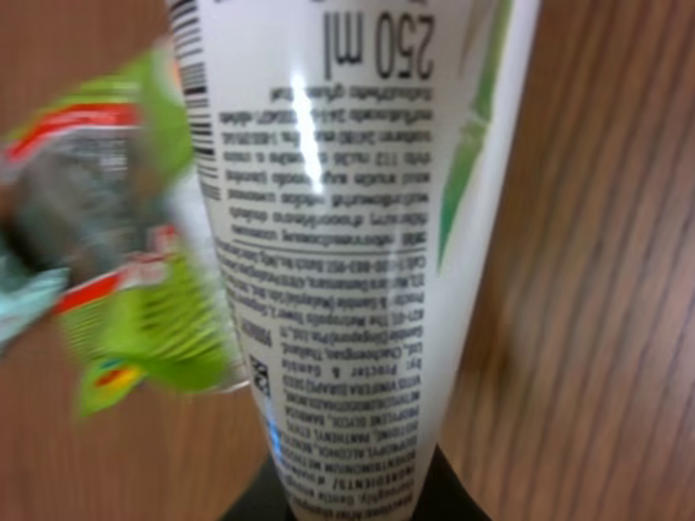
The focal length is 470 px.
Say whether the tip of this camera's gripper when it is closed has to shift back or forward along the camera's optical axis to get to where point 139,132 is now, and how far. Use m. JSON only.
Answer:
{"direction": "forward", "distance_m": 0.081}

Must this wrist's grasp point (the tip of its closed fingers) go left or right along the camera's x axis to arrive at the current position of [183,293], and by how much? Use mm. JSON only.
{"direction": "left", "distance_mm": 72}

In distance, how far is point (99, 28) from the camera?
23.0 cm

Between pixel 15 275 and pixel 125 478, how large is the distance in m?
0.144

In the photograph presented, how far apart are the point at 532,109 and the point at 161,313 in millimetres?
176

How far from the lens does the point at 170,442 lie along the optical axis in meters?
0.281

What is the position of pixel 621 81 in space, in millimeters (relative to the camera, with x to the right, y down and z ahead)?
(103, -67, 173)

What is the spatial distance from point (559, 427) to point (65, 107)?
0.251m

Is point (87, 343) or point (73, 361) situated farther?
point (73, 361)

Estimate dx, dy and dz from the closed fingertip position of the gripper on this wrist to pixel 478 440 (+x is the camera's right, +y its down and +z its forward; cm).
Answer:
(6.2, 5.2, 12.9)

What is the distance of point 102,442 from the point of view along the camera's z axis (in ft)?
0.975

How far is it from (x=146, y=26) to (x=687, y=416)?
29.8 cm

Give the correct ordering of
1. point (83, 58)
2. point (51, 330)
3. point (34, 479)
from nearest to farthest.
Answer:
point (83, 58), point (51, 330), point (34, 479)

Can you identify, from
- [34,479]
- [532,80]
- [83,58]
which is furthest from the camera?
[34,479]

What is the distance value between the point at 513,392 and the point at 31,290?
0.252 metres

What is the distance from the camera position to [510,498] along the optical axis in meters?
0.227

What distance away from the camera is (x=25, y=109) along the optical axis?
25.3cm

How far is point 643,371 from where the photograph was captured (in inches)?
7.68

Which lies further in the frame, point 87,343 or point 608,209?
point 87,343

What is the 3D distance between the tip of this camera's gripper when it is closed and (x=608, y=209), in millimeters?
147

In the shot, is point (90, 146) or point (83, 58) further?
point (83, 58)

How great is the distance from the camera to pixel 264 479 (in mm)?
64

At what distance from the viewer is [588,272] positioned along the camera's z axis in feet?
0.630

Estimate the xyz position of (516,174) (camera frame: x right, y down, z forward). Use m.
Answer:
(0.069, -0.035, 0.191)

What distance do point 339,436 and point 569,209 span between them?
166 millimetres

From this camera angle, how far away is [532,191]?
0.191 meters

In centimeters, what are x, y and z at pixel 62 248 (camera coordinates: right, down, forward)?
(-14.3, -0.6, 23.7)
